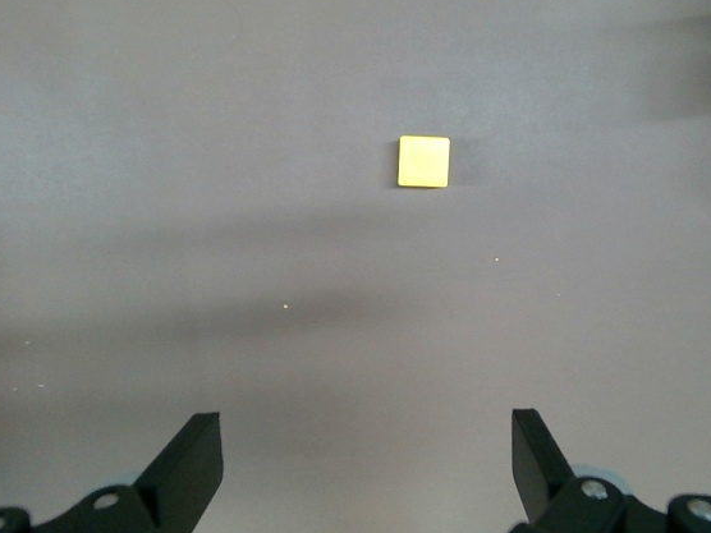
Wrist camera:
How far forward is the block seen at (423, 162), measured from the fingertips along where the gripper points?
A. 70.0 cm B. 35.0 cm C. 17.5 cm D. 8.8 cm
B
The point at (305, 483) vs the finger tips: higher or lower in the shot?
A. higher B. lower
B
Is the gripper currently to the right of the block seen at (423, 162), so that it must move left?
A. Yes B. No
B
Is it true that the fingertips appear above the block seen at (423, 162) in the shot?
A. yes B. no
B
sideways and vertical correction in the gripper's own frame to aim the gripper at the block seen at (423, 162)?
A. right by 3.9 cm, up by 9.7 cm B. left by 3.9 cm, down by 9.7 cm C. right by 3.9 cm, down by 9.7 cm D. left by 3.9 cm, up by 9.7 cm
A
